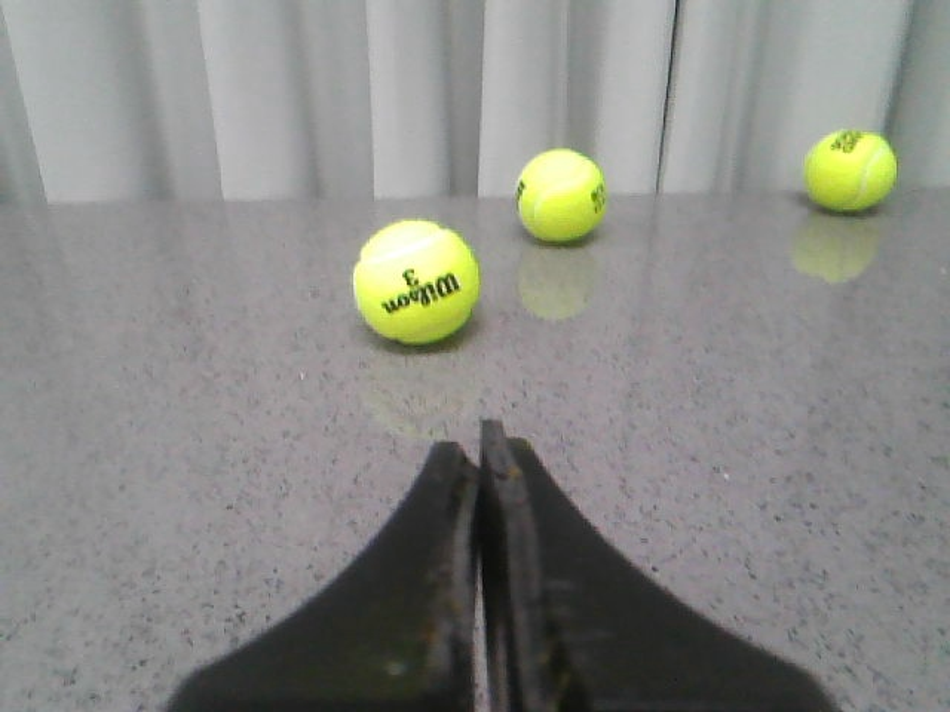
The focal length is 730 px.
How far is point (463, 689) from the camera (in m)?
0.06
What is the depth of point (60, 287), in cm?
50.0
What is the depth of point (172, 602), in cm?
25.1
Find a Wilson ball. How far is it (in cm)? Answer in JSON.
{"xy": [417, 284], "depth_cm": 37.3}
